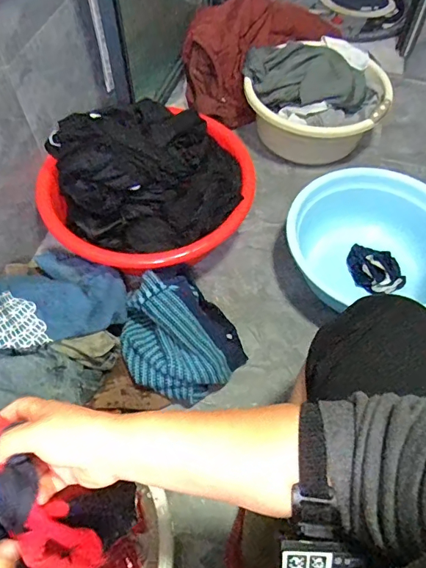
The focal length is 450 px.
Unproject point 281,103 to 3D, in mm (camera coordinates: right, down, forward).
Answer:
(177, -464, 1160)

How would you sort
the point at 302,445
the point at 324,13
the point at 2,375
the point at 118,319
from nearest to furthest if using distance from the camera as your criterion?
the point at 302,445 → the point at 2,375 → the point at 118,319 → the point at 324,13

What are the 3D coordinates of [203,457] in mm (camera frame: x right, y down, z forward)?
(-8, 136, 353)

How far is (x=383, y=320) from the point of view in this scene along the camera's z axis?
574 millimetres

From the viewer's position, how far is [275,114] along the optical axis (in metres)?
1.15

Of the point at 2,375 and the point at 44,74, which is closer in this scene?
the point at 2,375

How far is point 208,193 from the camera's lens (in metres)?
0.94

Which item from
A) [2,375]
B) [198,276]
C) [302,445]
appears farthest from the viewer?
[198,276]

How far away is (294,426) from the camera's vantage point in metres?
0.34

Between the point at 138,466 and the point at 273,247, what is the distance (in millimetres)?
800

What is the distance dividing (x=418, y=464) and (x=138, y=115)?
91.8cm

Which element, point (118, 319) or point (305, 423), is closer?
point (305, 423)

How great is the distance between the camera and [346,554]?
345mm

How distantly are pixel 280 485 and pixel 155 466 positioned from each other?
9.9cm

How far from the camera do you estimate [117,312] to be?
0.85m

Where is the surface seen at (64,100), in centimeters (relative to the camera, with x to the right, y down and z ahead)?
(-35.3, -43.5, 107.0)

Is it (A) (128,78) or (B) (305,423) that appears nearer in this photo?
(B) (305,423)

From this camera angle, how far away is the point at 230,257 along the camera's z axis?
1.08 metres

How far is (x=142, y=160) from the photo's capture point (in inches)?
36.44

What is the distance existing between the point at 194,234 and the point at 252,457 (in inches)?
24.77

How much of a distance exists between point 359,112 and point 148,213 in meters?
0.66

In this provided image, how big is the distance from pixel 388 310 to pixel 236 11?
1094 mm

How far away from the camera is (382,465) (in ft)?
1.00
